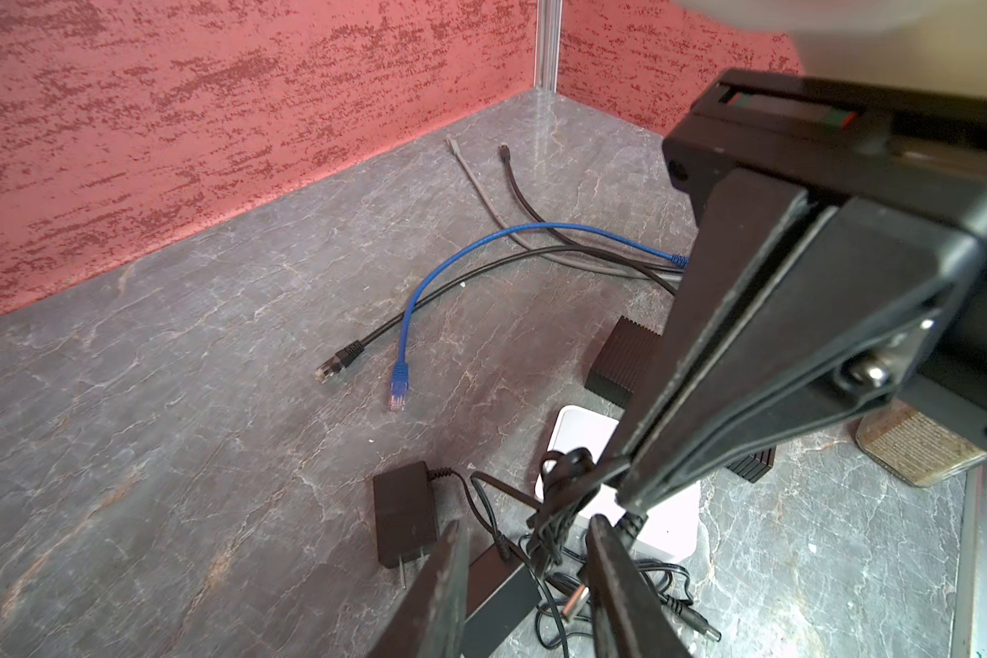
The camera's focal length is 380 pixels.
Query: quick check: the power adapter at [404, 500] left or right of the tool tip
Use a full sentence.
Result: Compared with the jaws, the power adapter at [404, 500] is off to the left.
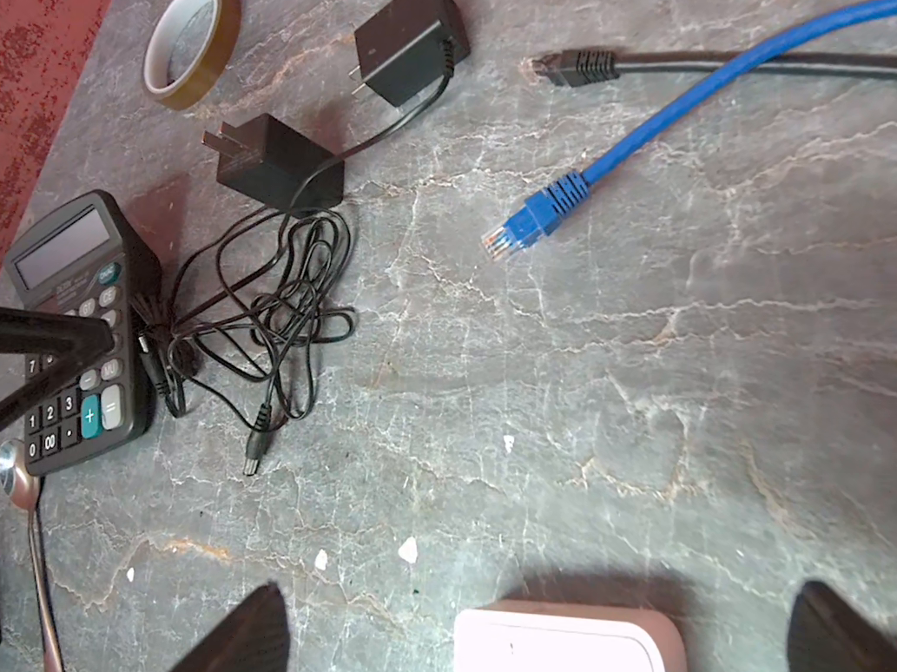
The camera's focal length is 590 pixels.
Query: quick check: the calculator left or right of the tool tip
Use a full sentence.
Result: Compared with the jaws, the calculator is off to the left.
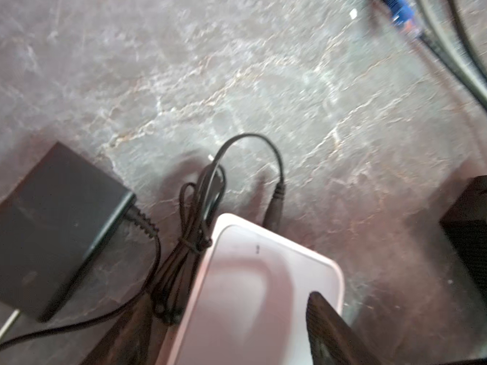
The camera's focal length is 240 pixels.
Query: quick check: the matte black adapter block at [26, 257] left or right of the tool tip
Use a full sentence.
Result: Compared with the jaws, the matte black adapter block at [26, 257] is off to the left.
